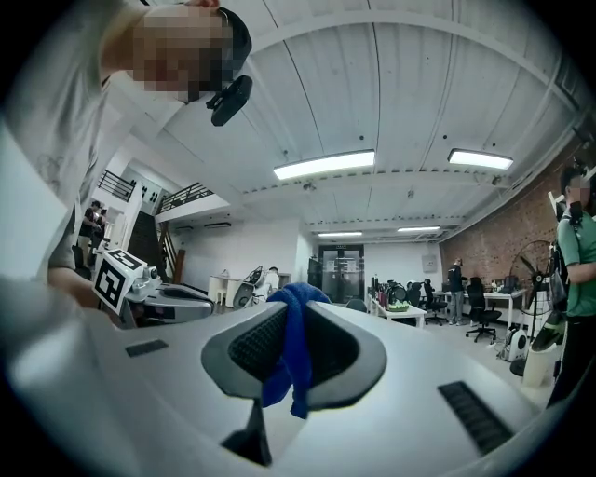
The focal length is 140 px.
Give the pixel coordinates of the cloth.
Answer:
[291, 359]

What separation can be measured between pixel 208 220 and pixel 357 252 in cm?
537.0

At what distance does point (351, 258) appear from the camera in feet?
16.343

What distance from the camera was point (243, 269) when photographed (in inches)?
145.88

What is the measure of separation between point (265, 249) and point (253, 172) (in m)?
2.052

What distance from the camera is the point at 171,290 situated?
0.618 ft

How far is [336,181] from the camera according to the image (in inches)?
88.60

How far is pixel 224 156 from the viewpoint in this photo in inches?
74.01

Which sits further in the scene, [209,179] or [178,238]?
[178,238]

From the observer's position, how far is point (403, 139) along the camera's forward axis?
52.48 inches

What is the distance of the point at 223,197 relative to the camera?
8.922ft

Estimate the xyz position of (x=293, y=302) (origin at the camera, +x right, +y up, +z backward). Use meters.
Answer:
(-0.004, -0.052, -0.100)

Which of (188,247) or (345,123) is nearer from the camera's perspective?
(345,123)

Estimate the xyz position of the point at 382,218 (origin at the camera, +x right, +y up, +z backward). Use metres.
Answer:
(2.267, 0.421, -3.487)

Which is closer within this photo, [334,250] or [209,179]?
[209,179]

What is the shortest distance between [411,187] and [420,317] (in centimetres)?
218.4

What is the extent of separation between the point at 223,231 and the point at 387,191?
4712 millimetres

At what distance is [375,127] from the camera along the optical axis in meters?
1.286
